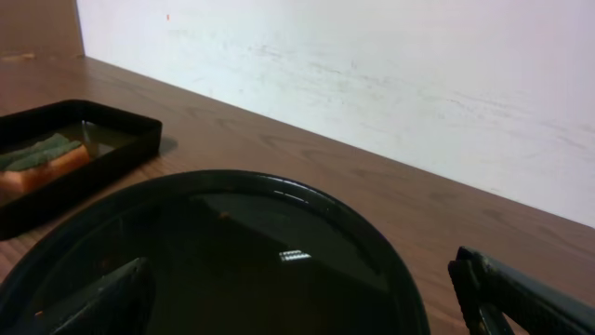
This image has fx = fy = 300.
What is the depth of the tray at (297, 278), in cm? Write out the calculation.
True size ≈ 36.0 cm
Edge pixels: (28, 252), (396, 252)
Size in pixels = 396 − 28 = 368 px
Depth = focal length × true size / size in pixels = 300 × 36.0 / 368 = 29.3 cm
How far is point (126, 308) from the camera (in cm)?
8.3
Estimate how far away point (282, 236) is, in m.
0.361
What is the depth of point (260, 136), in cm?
60.7
